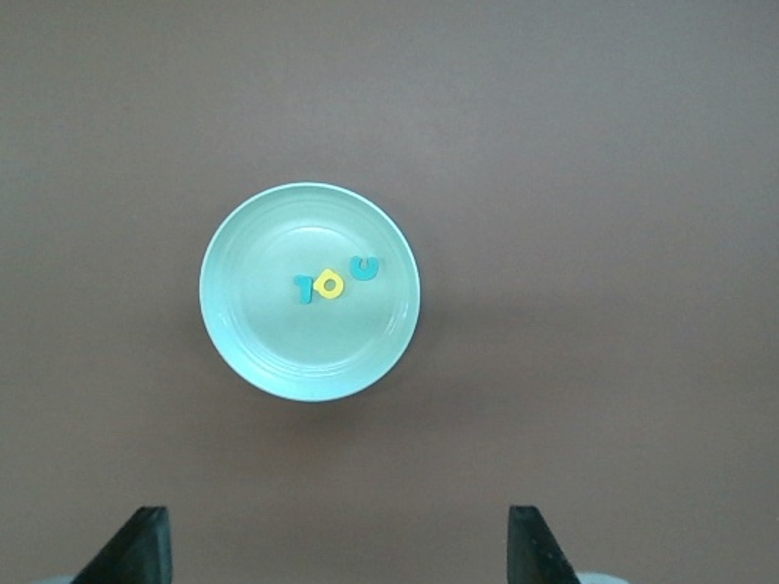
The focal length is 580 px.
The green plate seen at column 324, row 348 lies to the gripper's left.
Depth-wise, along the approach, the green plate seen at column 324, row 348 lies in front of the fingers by 375 mm.
